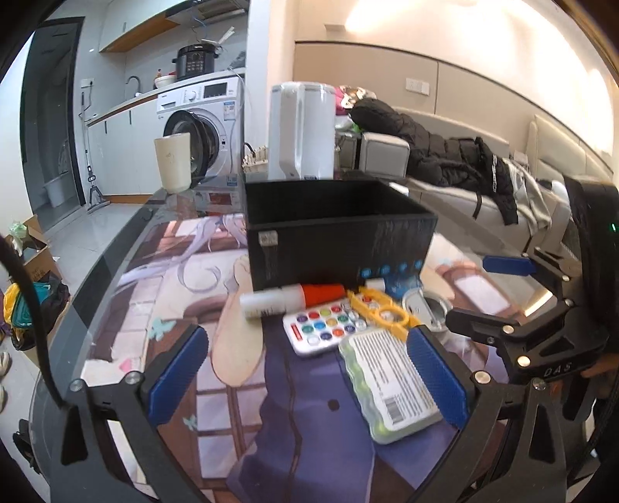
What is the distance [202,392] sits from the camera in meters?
0.126

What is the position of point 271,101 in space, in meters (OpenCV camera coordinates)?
(-0.073, -0.308, 0.395)

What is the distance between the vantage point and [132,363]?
0.429 feet

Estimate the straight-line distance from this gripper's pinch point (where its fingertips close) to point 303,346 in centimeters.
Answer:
3.9

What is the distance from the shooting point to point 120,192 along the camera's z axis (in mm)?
1562

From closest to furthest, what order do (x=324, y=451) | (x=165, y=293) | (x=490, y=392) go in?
1. (x=490, y=392)
2. (x=324, y=451)
3. (x=165, y=293)

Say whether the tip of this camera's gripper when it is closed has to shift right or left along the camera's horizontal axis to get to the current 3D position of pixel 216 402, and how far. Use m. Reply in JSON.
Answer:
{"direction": "left", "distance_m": 0.058}

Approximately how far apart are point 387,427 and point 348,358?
0.180 ft

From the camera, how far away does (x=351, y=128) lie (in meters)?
1.187

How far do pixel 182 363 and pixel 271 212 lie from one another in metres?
0.219

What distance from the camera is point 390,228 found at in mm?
191

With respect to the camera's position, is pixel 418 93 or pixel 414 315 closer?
pixel 414 315

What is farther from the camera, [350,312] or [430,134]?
[430,134]

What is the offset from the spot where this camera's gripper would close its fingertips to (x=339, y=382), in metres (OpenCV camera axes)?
(0.021, 0.048, 0.011)

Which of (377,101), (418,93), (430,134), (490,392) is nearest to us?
(490,392)

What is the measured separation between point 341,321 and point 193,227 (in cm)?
25.2

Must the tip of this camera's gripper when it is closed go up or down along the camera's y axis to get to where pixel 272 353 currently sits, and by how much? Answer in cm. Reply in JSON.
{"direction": "down", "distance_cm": 3.4}

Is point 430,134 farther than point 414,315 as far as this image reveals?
Yes

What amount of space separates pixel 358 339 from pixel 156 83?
6.144ft

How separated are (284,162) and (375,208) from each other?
181 millimetres

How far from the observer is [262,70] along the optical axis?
0.932m

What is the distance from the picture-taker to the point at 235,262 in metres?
0.248

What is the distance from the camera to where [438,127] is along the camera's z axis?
1.246 metres

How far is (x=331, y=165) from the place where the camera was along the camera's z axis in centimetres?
48.1

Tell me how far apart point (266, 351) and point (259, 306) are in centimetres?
3.4

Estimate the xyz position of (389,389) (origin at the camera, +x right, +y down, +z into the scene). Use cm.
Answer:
(4.7, 7.8, 11.9)

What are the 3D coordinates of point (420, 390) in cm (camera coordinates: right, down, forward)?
(6.8, 8.0, 11.6)
